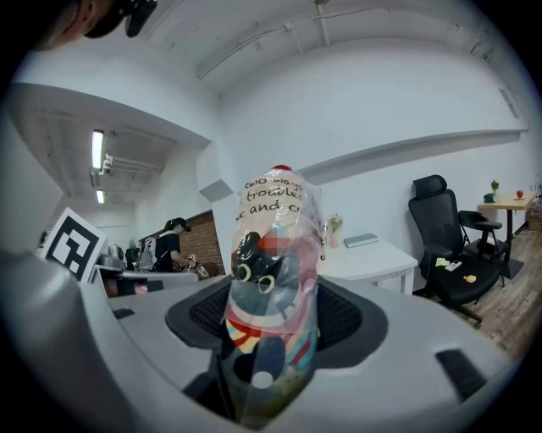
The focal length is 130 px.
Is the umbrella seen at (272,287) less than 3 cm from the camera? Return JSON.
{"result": false}

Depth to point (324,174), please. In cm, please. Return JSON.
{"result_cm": 109.7}

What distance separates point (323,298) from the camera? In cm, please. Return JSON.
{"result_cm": 8.0}

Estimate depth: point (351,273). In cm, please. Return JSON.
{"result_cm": 53.7}

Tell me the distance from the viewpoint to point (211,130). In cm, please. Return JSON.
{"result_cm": 129.7}

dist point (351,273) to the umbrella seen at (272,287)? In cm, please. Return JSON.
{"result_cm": 65.7}

